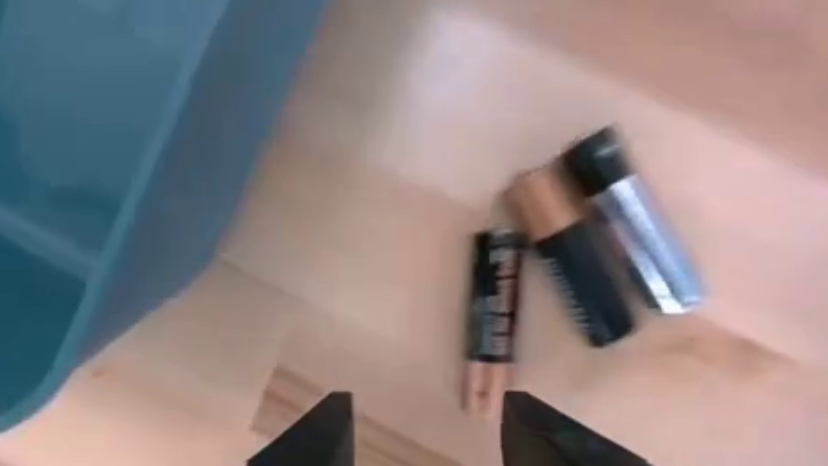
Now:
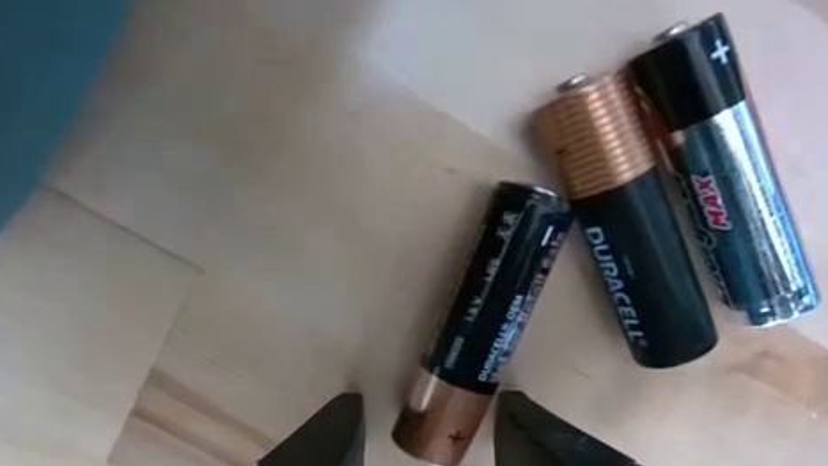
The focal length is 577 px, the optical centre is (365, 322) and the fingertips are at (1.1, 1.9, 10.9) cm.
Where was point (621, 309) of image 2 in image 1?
[574, 309]
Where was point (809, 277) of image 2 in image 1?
[696, 280]
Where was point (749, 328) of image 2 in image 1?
[664, 317]
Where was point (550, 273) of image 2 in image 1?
[531, 288]
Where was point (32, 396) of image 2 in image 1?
[206, 388]
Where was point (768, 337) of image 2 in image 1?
[683, 323]
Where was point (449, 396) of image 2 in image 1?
[471, 367]
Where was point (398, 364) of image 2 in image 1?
[436, 351]
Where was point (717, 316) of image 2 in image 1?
[638, 310]
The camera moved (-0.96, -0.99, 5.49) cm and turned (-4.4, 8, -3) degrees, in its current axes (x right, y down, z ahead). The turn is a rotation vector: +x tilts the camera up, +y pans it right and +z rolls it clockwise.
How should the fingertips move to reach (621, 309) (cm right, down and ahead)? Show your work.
Match in image 1: (574, 309)
Lens distortion: small
With the camera's turn undone = (574, 309) rotated by (4.4, -8, 3) degrees = (489, 274)
Shift in x = 489 − 621 = -132 px
Pixels from centre = 489 − 365 = 124 px
Depth = (focal length × move right − pixels from centre × move ahead) / shift = (577 × (-0.96) − 124 × 5.49) / (-132) = (-553.92 − 680.76) / (-132) = -1234.68 / (-132) = 9.4 cm
Right of the camera = (x − centre x) × depth / focal length = (621 − 365) × 9.4 / 577 = 4.2 cm
Down from the camera = (y − centre y) × depth / focal length = (309 − 322) × 9.4 / 577 = -0.2 cm
Offset = (right, down, depth) − fingertips = (4.2, -0.2, 9.4) − (1.1, 1.9, 10.9) = (3.1, -2.1, -1.5) cm
Would closing now pinch that exact spot? no
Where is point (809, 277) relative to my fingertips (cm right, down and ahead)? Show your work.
Match in image 1: (696, 280)
Lens distortion: small
With the camera's turn undone = (696, 280) rotated by (4.4, -8, 3) degrees = (601, 254)
Shift in x = 601 − 809 = -208 px
Pixels from centre = 601 − 365 = 236 px
Depth = (focal length × move right − pixels from centre × move ahead) / shift = (577 × (-0.96) − 236 × 5.49) / (-208) = (-553.92 − 1295.64) / (-208) = -1849.56 / (-208) = 8.9 cm
Right of the camera = (x − centre x) × depth / focal length = (809 − 365) × 8.9 / 577 = 6.8 cm
Down from the camera = (y − centre y) × depth / focal length = (277 − 322) × 8.9 / 577 = -0.7 cm
Offset = (right, down, depth) − fingertips = (6.8, -0.7, 8.9) − (1.1, 1.9, 10.9) = (5.7, -2.6, -2.0) cm
Would closing now pinch that exact spot? no
